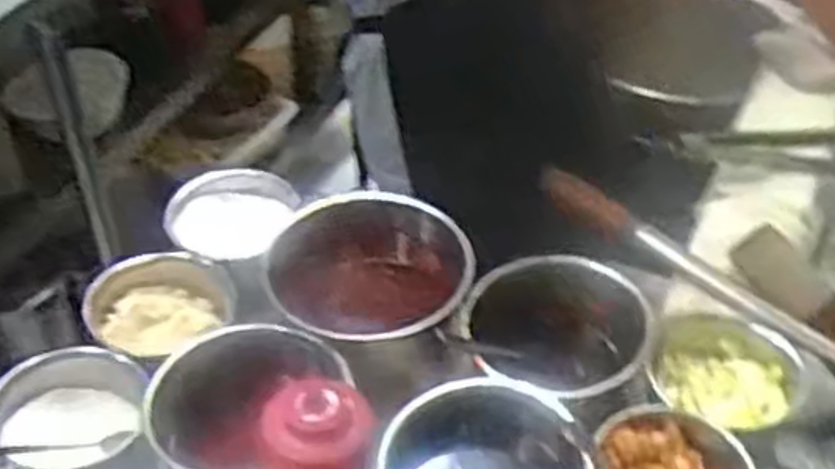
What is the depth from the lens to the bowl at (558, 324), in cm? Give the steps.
Edges: (461, 327), (654, 327)
Physical span across the view ~ 16.1 cm
Apparent span = 654 - 461 = 193 px
Focal length ~ 1020 px
Distance = focal length * physical span / apparent span = 1020 * 16.1 / 193 = 85.1 cm
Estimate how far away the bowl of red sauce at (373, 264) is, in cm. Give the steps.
Edges: (263, 267), (475, 267)
Physical span across the view ~ 18.3 cm
Apparent span = 475 - 263 = 212 px
Distance = focal length * physical span / apparent span = 1020 * 18.3 / 212 = 88.0 cm
